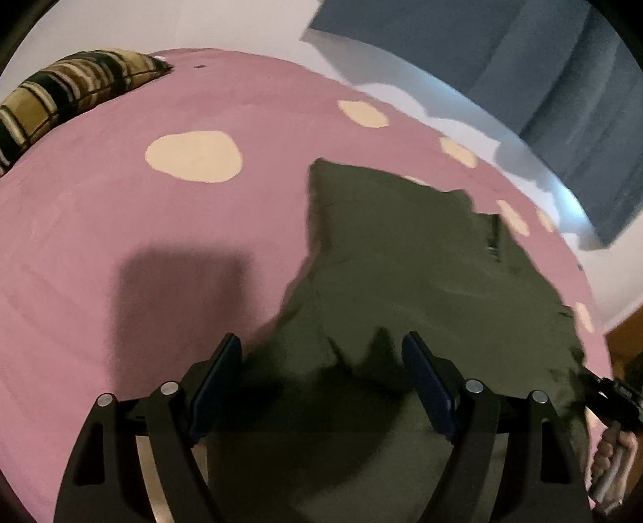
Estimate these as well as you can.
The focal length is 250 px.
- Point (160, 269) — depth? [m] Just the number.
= 0.145
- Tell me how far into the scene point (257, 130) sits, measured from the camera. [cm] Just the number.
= 28.3
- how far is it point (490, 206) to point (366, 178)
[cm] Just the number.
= 31.7
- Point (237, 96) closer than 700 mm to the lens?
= Yes.
